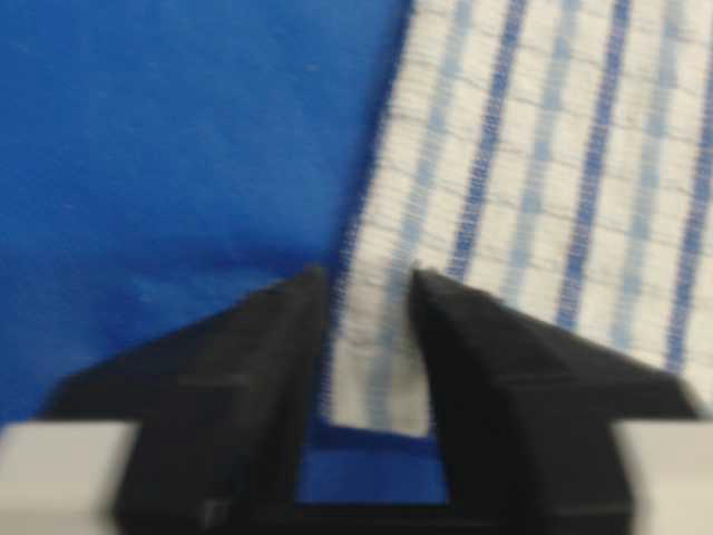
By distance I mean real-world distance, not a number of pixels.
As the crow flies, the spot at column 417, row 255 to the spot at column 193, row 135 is 2.3 inches.
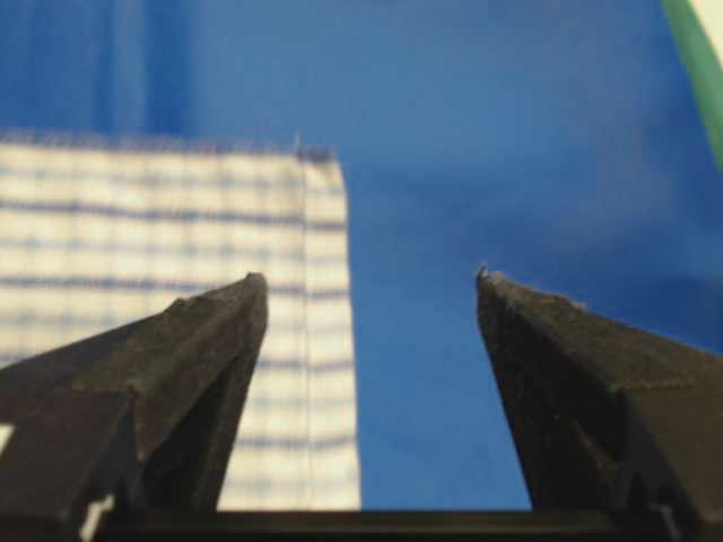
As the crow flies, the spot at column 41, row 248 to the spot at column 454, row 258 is 6.3 inches.
